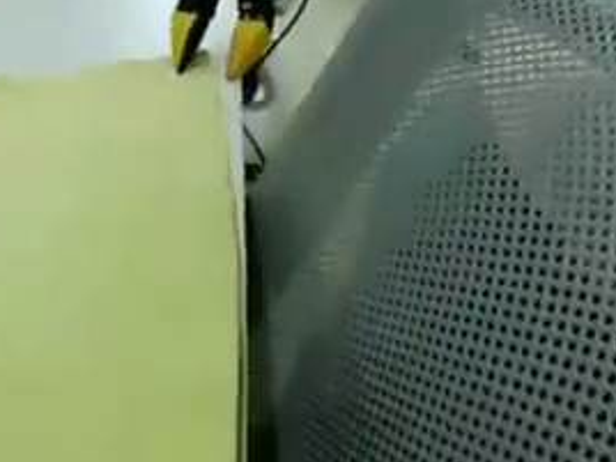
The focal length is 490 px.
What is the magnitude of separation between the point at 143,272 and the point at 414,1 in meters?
0.152

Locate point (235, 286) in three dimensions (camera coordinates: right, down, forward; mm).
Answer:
(-28, 21, 188)

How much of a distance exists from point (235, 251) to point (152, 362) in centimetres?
6.5

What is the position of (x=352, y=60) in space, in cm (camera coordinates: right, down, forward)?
(2.1, -7.3, 20.0)

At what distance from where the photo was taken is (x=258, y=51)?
338 millimetres

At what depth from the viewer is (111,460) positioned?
0.402 feet

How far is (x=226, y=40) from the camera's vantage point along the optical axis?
1.428 feet

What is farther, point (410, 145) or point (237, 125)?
point (237, 125)

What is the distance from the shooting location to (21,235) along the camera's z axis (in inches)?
7.52

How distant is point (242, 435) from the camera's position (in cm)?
14.0

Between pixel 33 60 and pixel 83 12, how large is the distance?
178 millimetres

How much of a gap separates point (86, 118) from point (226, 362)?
0.205 m

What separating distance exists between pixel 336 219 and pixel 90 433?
11.5 cm

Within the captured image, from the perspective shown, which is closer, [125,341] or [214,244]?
[125,341]

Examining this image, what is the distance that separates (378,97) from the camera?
0.181 meters

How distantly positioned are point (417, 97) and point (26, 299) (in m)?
0.162

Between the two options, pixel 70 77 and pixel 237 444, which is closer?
pixel 237 444

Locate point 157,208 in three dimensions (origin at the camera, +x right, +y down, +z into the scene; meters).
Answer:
(-0.068, -0.012, 0.219)

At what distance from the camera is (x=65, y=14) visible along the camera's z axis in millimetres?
503

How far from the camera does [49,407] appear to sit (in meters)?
0.131

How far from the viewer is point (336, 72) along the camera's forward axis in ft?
0.688

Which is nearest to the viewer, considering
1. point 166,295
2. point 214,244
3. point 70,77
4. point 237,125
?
point 166,295

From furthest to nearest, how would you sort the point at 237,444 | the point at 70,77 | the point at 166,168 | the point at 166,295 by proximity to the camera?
the point at 70,77 > the point at 166,168 > the point at 166,295 > the point at 237,444
